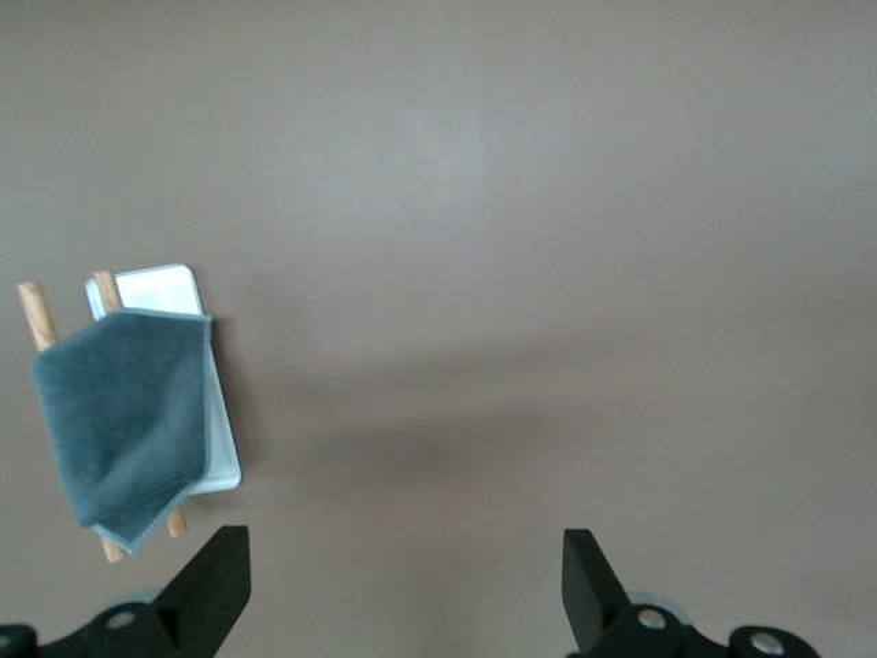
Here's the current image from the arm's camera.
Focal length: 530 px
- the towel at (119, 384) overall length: 197 millimetres
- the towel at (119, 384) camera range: 440 millimetres
